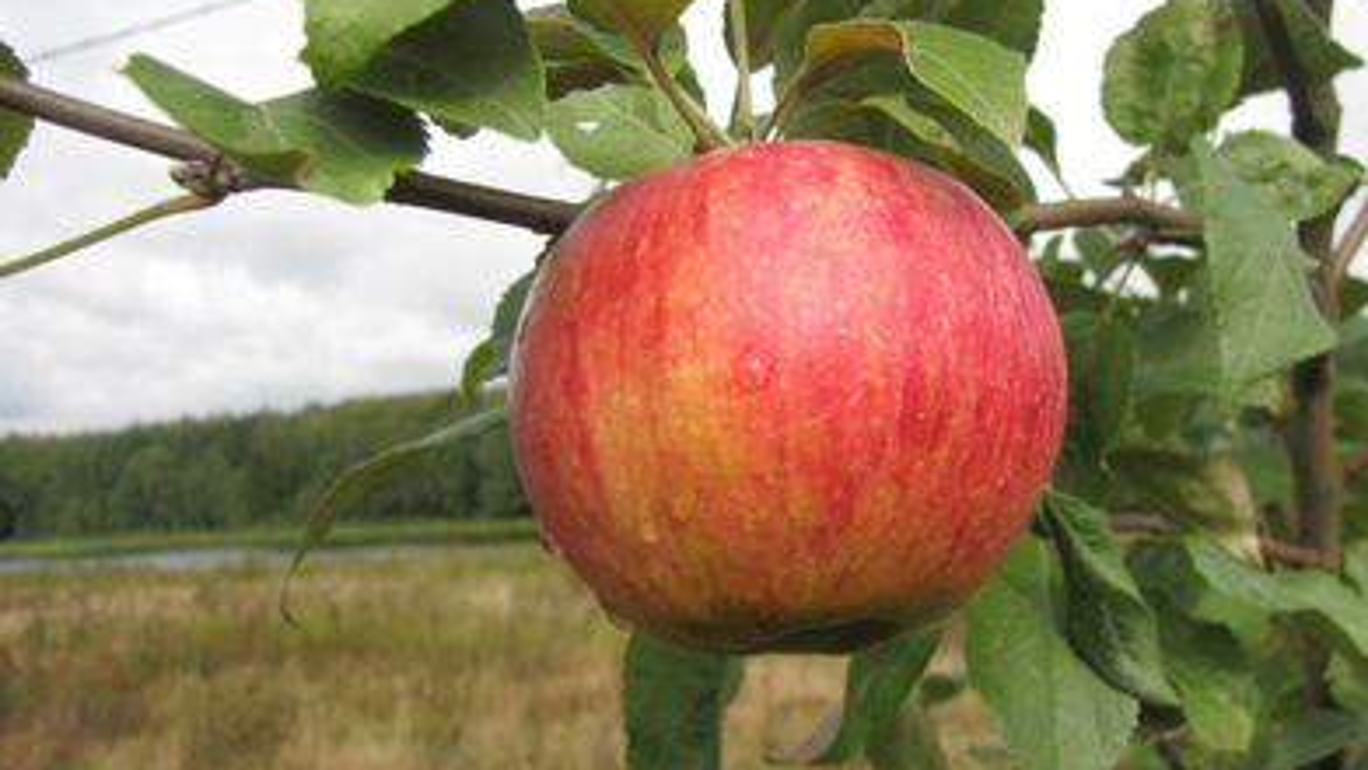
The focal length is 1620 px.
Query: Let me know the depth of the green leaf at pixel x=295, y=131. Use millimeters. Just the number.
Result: 225
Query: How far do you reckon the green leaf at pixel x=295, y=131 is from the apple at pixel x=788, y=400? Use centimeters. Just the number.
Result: 7.8
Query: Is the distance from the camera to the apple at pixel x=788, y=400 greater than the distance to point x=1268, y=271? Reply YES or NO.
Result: NO.
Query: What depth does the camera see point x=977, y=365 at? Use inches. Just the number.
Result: 9.7
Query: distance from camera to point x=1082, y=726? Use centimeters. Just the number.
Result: 30.3
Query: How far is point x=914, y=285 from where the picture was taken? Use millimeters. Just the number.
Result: 241
